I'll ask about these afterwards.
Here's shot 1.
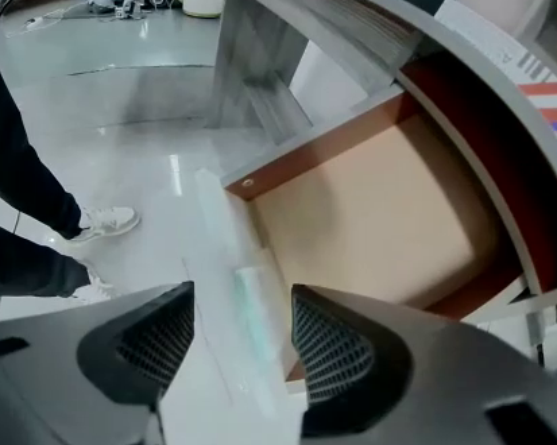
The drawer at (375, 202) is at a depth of 0.198 m.
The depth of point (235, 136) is 0.861 m.
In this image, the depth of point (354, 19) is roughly 0.148 m.
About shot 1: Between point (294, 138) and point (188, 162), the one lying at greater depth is point (188, 162).
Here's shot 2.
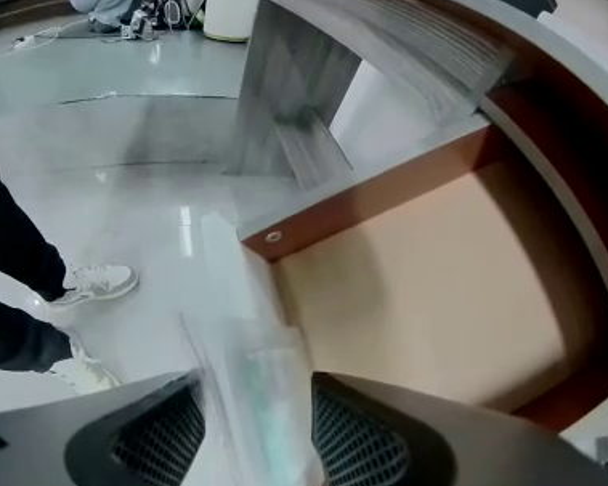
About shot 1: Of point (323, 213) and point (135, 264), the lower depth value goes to point (323, 213).
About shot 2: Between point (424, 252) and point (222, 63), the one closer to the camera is point (424, 252).
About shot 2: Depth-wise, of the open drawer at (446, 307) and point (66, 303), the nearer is the open drawer at (446, 307).
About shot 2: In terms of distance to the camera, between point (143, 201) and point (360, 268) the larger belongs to point (143, 201).
